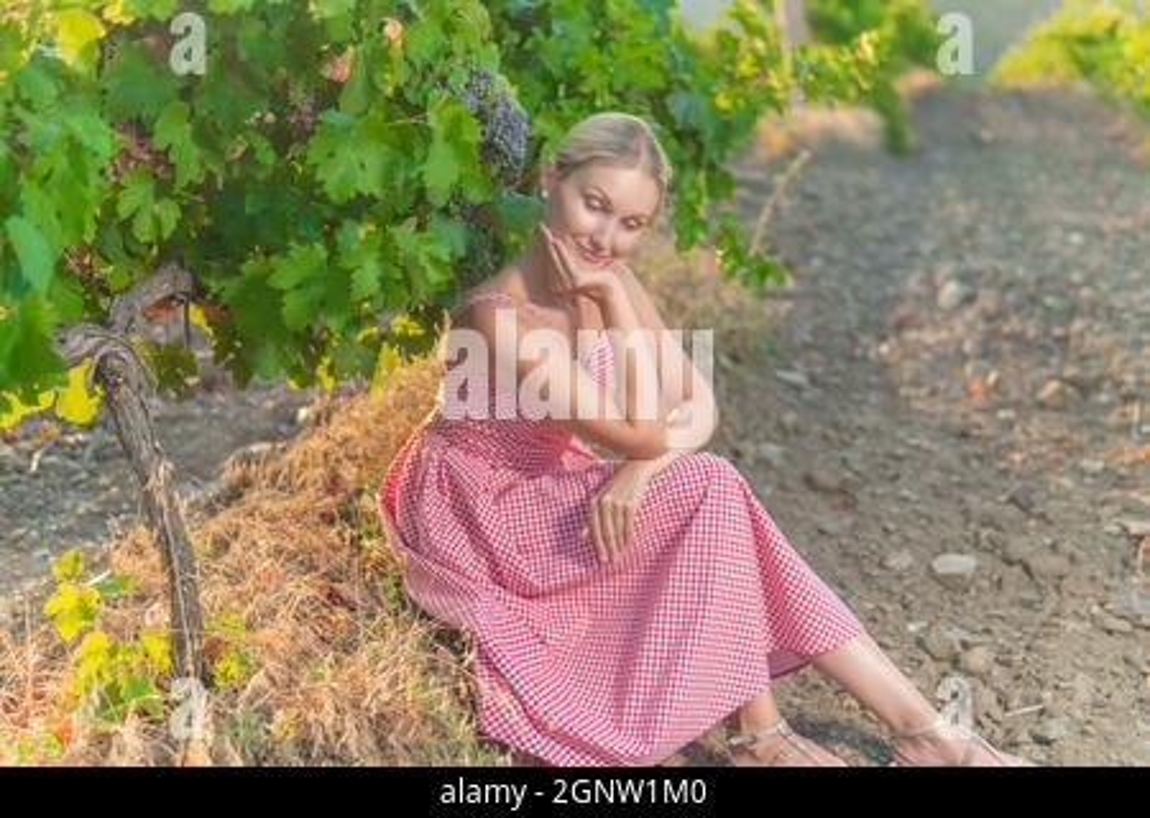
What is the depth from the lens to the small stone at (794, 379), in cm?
551.4
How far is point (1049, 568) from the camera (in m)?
4.23
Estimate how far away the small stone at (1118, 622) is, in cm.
393.6
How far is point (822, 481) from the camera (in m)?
4.77
